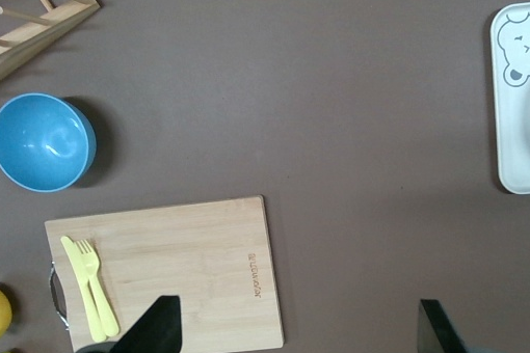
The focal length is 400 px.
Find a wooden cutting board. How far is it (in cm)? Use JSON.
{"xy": [203, 252], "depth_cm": 59.8}
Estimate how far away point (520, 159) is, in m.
0.58
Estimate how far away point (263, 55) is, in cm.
57.1
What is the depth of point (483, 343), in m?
0.62
